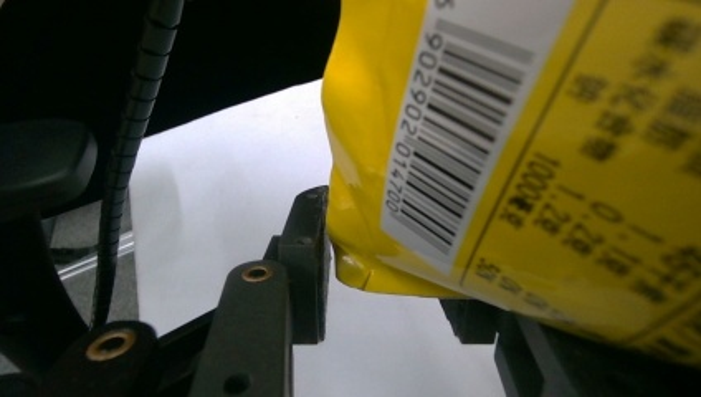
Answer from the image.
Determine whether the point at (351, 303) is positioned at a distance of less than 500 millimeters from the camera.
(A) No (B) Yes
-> B
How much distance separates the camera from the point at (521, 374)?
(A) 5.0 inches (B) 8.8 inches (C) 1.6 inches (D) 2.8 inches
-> D
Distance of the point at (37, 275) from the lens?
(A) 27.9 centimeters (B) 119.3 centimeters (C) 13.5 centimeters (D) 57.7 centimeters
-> A
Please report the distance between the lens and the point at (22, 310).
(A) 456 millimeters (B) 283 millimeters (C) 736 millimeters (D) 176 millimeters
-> B
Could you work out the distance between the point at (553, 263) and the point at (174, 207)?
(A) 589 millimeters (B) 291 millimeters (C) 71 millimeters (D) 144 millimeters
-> B
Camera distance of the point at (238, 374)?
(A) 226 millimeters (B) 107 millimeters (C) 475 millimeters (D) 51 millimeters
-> D
